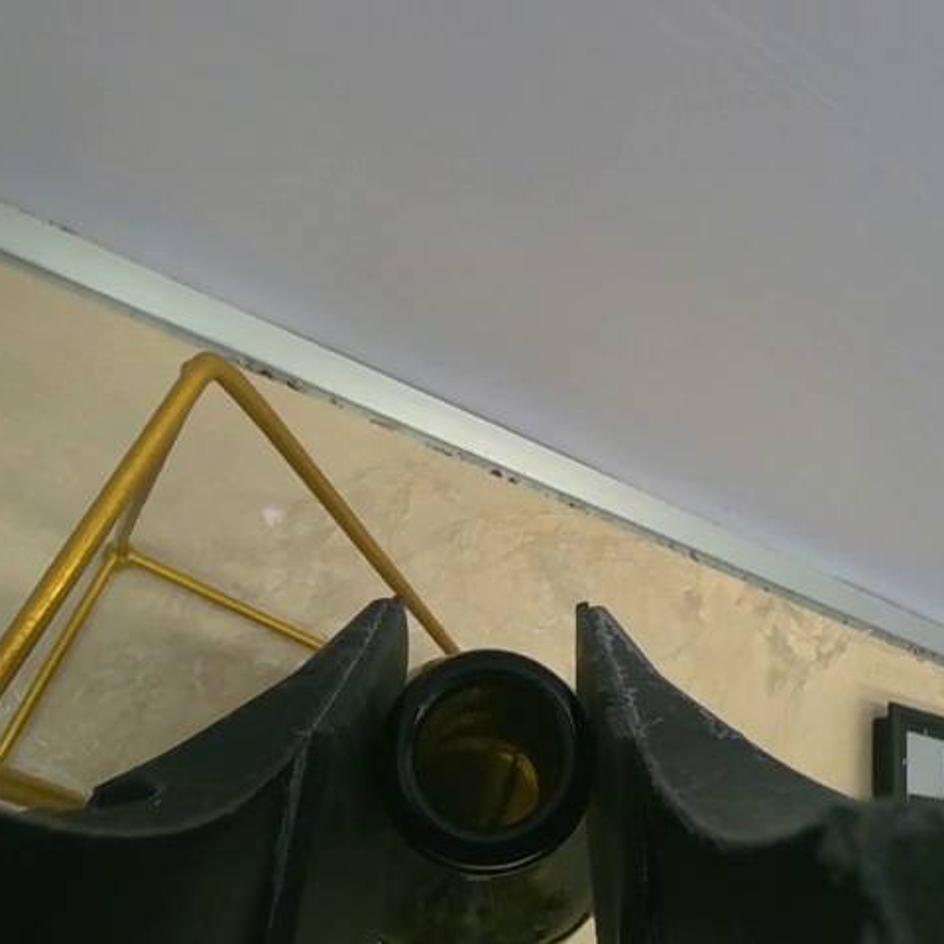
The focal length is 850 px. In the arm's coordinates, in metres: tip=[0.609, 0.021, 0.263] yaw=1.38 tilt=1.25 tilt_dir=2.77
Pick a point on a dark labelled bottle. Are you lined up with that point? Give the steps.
Dark labelled bottle: pixel (484, 728)
Spot straight below the gripper: (218, 717)
Error right in the picture ≈ -0.007 m, ignoring height (the point only appears right of the landing spot because of the viewpoint)
Error up in the picture ≈ -0.020 m
Picture right, in the arm's axes = (cos(yaw), sin(yaw)) = (cos(1.38), sin(1.38)) = (0.190, 0.982)
Picture up, in the arm's axes = (-sin(yaw), cos(yaw)) = (-0.982, 0.190)
Move = error right * picture right + error up * picture up = -0.007 * (0.190, 0.982) + (-0.020) * (-0.982, 0.190) = (0.018, -0.011) m
Target = tip + move = (0.609, 0.021) + (0.018, -0.011) = (0.627, 0.010) m
Length of the move = sqrt(0.018^2 + (-0.011)^2) = 0.021 m
Lined up (within 0.02 m)? 0.021 >= 0.02, so no
